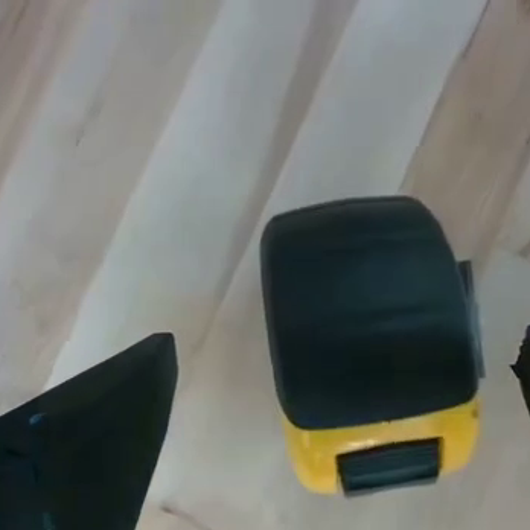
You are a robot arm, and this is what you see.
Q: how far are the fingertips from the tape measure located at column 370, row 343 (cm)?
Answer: approx 1.0 centimetres
